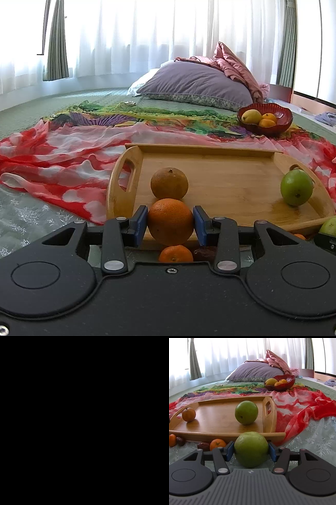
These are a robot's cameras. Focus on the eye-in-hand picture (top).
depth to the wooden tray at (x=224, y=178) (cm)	33.7
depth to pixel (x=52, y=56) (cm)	123.6
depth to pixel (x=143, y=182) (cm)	31.8
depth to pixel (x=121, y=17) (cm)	129.7
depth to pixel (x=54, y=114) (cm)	77.1
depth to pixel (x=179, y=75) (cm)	102.8
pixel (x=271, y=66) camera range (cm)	152.8
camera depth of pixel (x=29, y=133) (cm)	50.0
